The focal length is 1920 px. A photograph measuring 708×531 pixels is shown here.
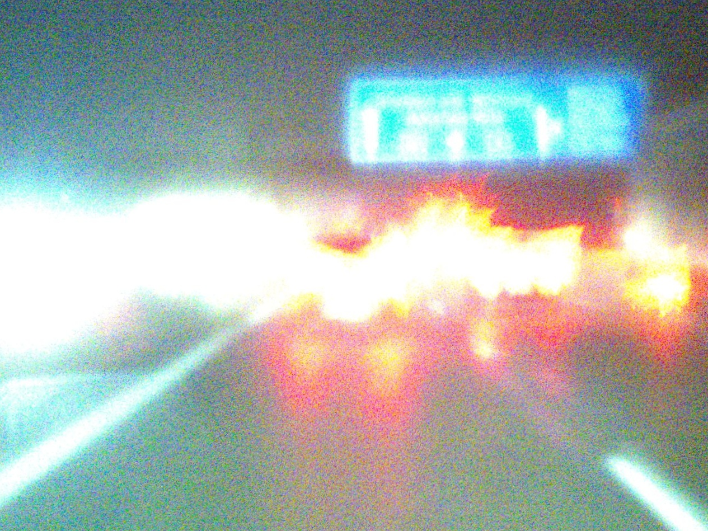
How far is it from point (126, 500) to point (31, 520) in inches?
37.4

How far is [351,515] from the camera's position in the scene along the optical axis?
10.7m

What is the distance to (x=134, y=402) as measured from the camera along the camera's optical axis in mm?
17660

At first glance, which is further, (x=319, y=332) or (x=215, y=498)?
(x=319, y=332)

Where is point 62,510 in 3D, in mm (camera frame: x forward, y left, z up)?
(10565, 1596, -1338)

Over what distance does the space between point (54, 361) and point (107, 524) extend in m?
8.97

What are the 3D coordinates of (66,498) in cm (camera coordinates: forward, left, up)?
(1149, 171, -138)

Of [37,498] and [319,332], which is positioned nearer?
[37,498]

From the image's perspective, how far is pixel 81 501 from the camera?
11.3m

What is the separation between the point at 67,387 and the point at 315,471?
670cm

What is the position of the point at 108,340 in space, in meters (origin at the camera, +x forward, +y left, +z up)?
(22.52, 2.87, -0.87)

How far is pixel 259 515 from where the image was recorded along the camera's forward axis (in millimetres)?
10412

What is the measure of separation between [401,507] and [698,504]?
5.59 ft

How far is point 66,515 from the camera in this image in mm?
10489

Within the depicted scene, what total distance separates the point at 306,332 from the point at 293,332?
212mm

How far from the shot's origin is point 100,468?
42.5 feet

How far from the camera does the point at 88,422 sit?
15.7 meters

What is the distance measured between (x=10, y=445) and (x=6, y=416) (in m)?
1.32

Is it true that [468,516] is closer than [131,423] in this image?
Yes

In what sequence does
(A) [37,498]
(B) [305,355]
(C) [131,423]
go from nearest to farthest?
1. (A) [37,498]
2. (C) [131,423]
3. (B) [305,355]

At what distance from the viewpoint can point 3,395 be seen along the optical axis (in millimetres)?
15875

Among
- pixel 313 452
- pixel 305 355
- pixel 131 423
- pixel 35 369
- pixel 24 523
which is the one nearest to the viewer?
pixel 24 523

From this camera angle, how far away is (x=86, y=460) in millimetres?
13765
